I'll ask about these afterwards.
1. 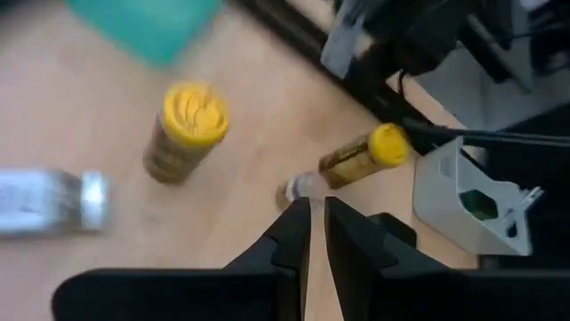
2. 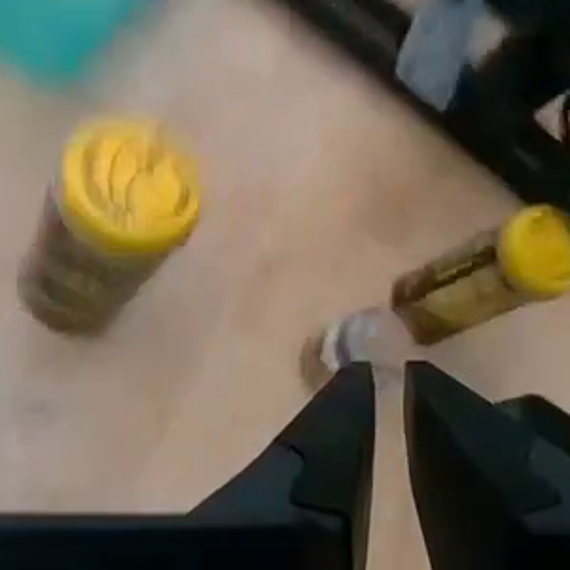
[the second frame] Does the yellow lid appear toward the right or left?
left

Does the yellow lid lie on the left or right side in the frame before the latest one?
left

